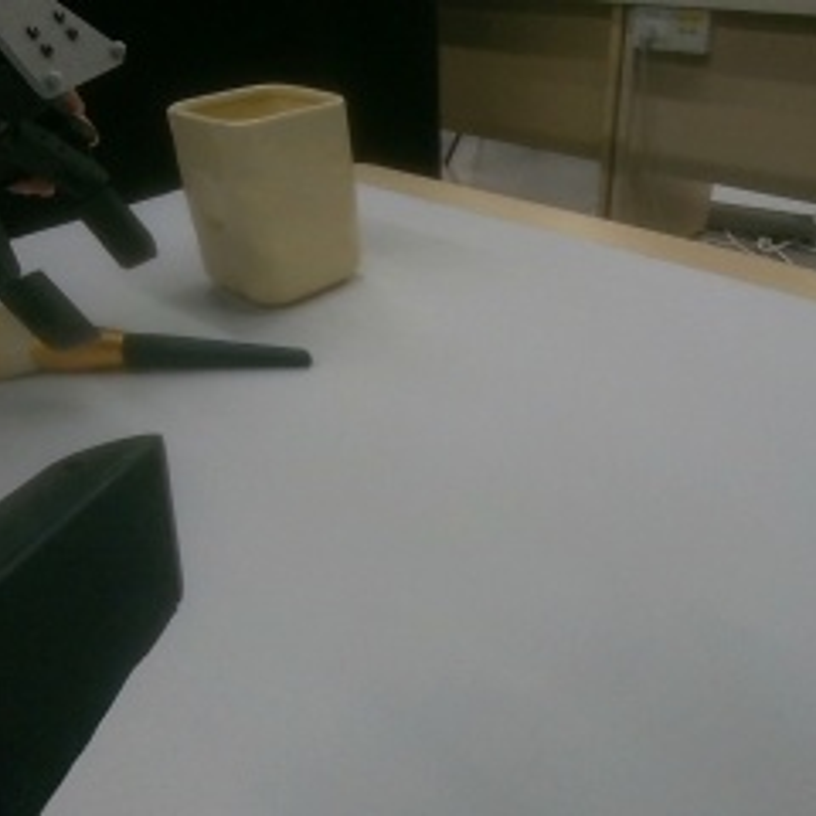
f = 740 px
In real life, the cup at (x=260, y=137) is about one hundred thirty-four millimetres long.
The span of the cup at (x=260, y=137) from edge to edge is ninety-three millimetres.
